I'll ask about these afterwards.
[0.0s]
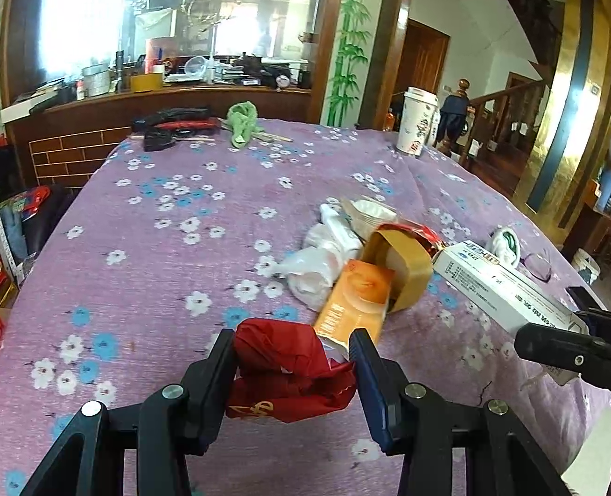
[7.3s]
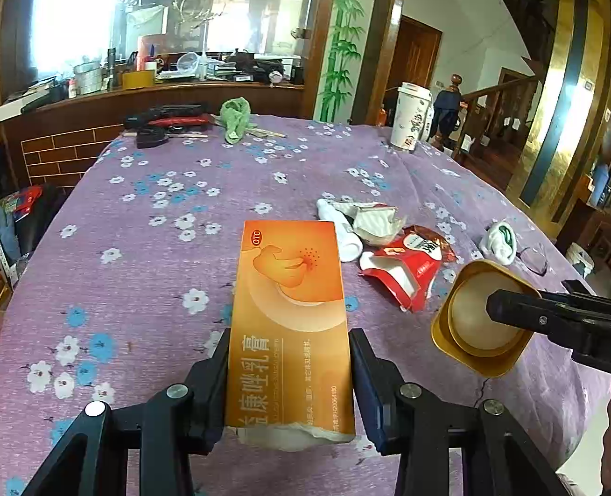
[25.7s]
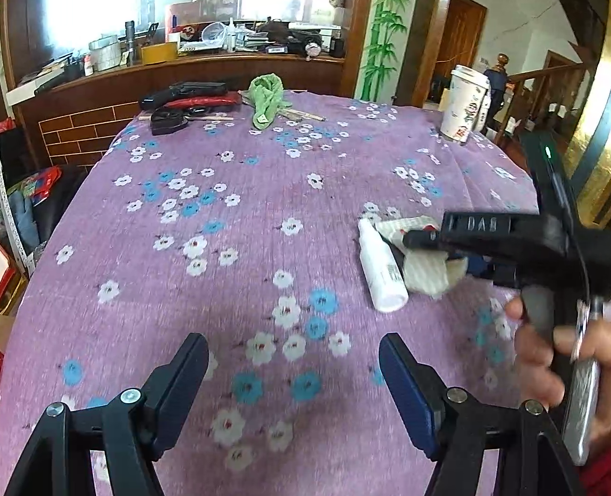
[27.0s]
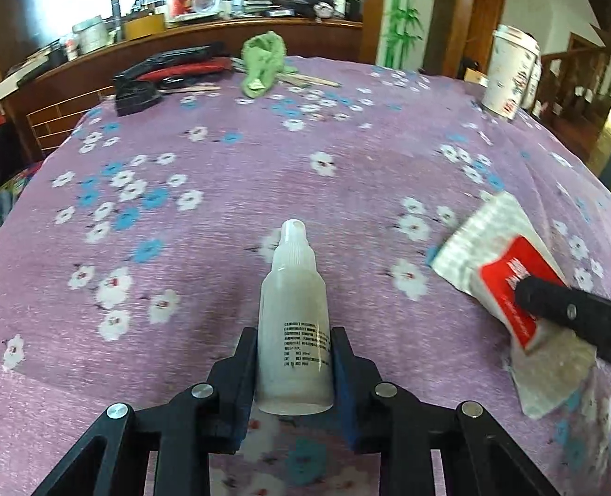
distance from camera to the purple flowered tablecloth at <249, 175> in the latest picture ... 0.213 metres.
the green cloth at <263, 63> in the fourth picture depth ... 0.350 metres.
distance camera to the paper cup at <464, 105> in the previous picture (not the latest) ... 0.510 metres.
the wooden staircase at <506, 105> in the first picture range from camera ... 2.385 metres.
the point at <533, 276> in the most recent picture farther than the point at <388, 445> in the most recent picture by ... 0.054 metres.
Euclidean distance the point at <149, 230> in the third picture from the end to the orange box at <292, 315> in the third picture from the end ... 0.248 metres.
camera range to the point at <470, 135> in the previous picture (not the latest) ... 0.624 metres.
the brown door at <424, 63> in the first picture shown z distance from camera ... 3.862 metres.
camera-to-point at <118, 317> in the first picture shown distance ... 0.198 metres.
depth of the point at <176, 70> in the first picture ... 0.762 metres.
